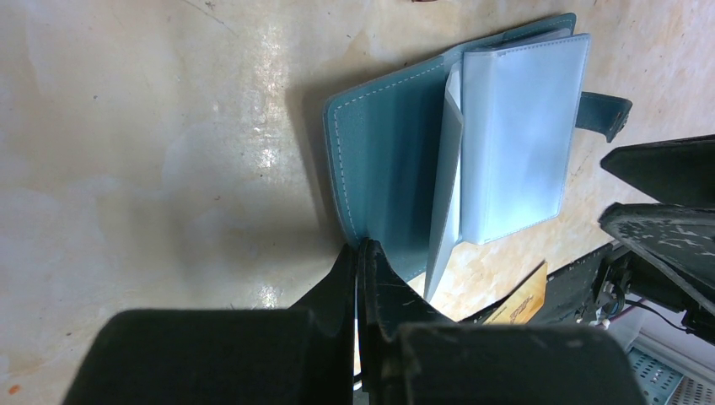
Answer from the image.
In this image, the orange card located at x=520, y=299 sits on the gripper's right.
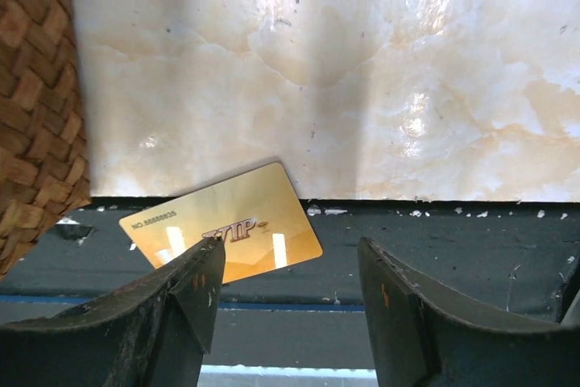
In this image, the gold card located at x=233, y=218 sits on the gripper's left.
